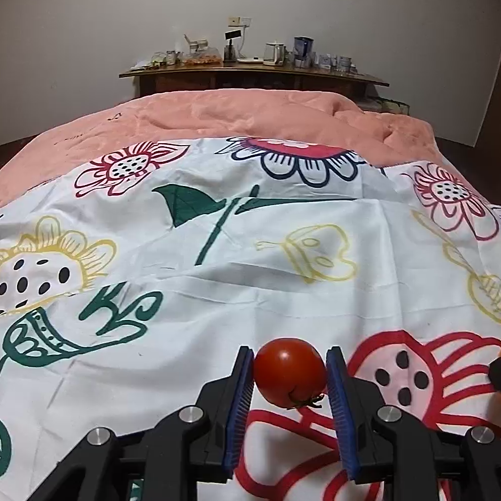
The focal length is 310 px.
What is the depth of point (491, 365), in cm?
13.4
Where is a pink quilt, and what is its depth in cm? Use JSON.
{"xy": [251, 115], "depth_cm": 72.1}
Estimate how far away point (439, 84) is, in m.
2.317
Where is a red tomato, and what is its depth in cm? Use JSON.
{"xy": [290, 373], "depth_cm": 10.8}
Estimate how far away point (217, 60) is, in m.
1.928
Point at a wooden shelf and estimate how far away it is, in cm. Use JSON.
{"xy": [253, 72], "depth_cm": 191.7}
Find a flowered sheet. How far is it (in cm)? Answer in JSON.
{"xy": [241, 261], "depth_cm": 22.3}
